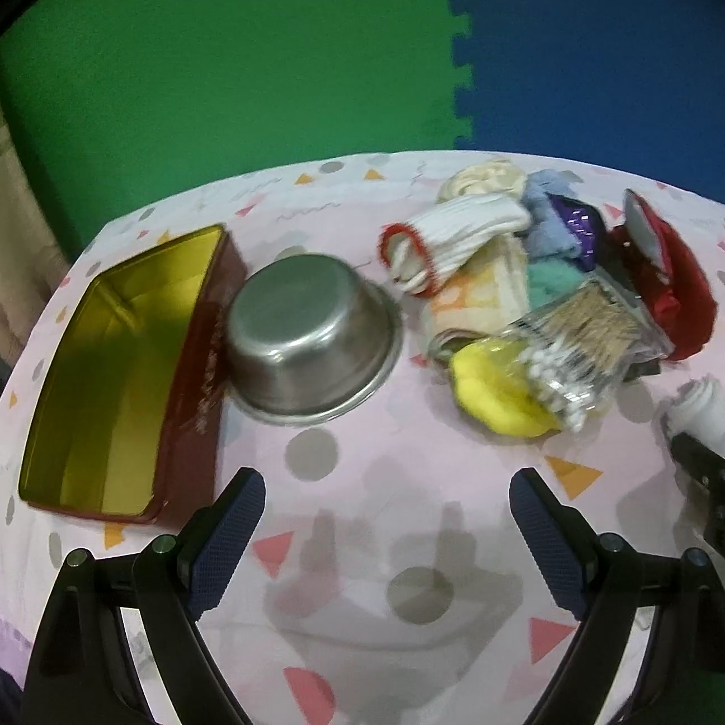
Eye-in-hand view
Query: Exceeds 7 centimetres in width: the steel bowl at x=312, y=334?
Result: Yes.
Query: Work out how far the red cloth at x=679, y=301 is from the camera's viewpoint.
Result: ~15.3 centimetres.
